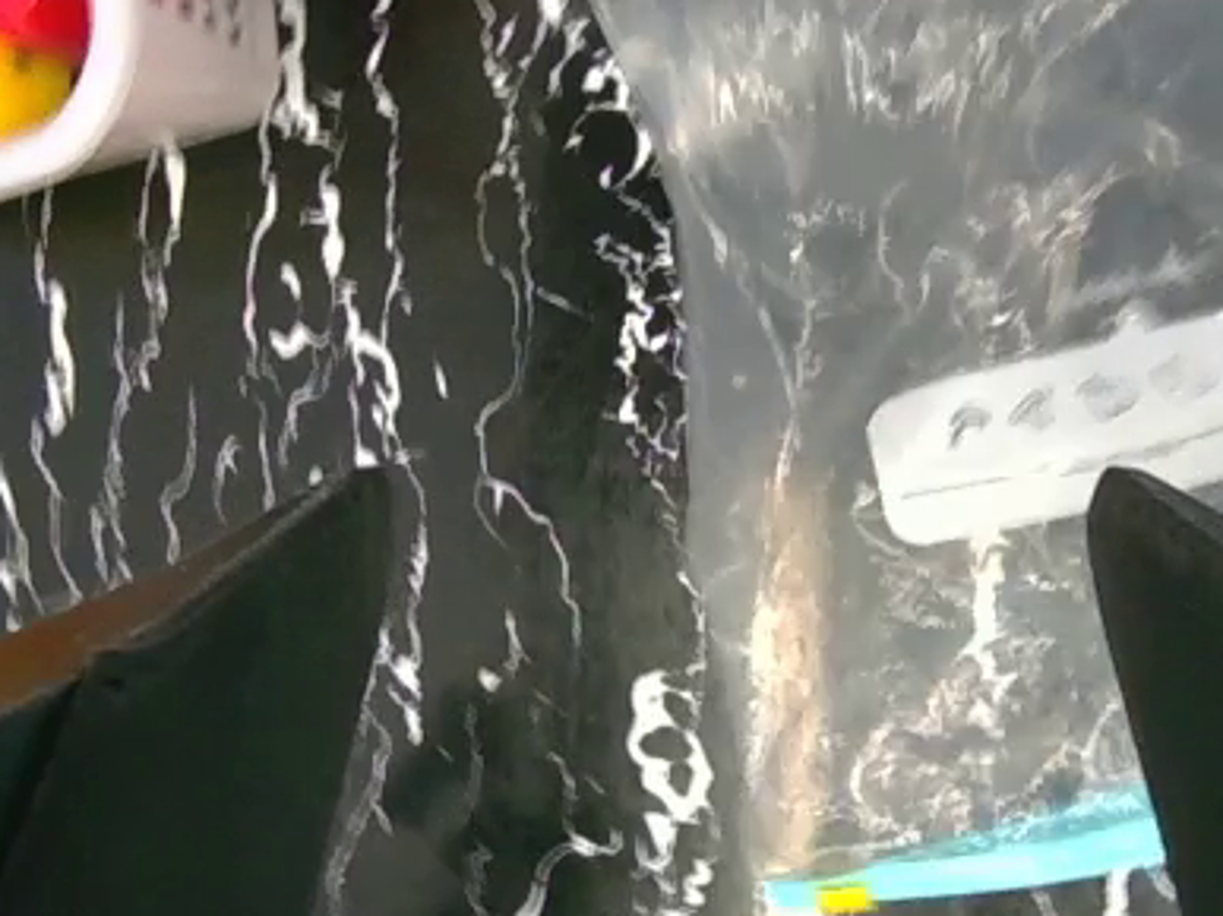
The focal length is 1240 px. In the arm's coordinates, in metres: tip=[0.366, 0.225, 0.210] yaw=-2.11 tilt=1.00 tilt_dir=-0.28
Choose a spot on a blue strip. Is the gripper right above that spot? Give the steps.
Blue strip: pixel (1101, 838)
Spot straight below the gripper: (1023, 462)
Offset right in the image: about 0.018 m
Offset up in the image: about -0.098 m
Image right, in the arm's axes = (cos(yaw), sin(yaw)) = (cos(-2.11), sin(-2.11)) = (-0.513, -0.858)
Image up, in the arm's axes = (-sin(yaw), cos(yaw)) = (0.858, -0.513)
Move = offset right * image right + offset up * image up = 0.018 * (-0.513, -0.858) + (-0.098) * (0.858, -0.513) = (-0.093, 0.035) m
Goal = tip + move = (0.366, 0.225) + (-0.093, 0.035) = (0.273, 0.260) m
Length of the move = sqrt((-0.093)^2 + 0.035^2) = 0.099 m
Lined up (within 0.02 m)? 0.099 >= 0.02, so no
